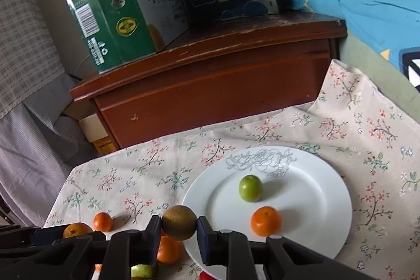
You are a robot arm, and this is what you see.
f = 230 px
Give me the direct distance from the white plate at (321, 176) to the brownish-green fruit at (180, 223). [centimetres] 21.1 centimetres or so.
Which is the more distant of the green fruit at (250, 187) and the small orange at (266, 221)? The green fruit is further.
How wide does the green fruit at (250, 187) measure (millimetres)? I'd say 29 millimetres.
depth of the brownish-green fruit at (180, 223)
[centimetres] Its depth is about 13.7 centimetres.
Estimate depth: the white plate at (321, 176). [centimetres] The camera is 24.6 centimetres from the white plate at (321, 176).
